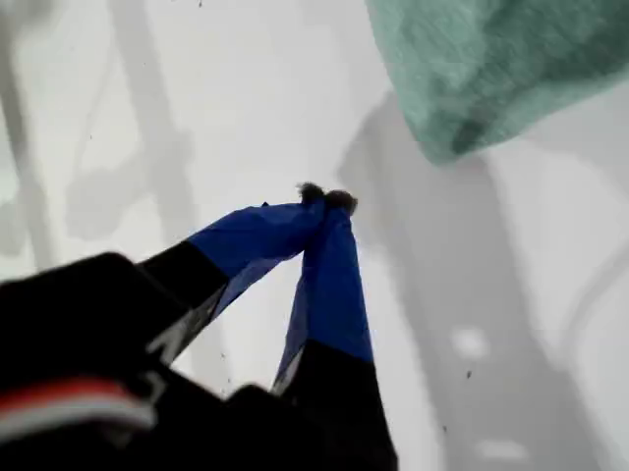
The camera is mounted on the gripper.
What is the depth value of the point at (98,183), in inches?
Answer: 12.9 in, roughly.
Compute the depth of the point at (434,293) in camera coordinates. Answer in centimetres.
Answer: 23.0 cm.
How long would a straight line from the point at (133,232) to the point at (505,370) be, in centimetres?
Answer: Best guess: 23.8 cm.
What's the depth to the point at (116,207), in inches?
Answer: It's roughly 12.8 in from the lens.
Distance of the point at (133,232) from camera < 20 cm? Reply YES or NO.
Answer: NO
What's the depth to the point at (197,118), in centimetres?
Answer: It's roughly 27.6 cm from the lens.
